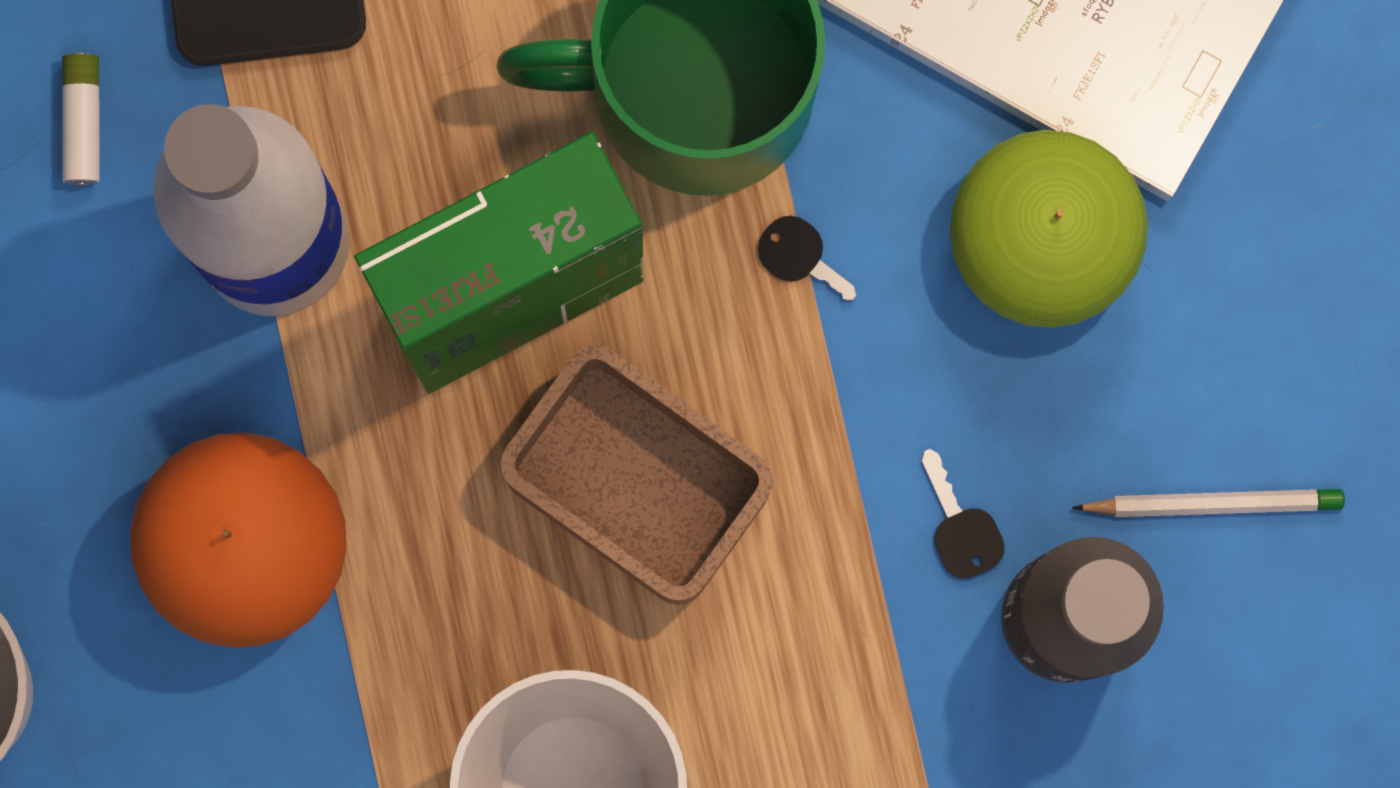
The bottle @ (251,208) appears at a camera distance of 140 cm.
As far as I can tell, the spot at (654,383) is 154 cm from the camera.
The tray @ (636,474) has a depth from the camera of 157 cm.
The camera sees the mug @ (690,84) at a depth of 158 cm.
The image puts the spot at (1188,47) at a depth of 157 cm.
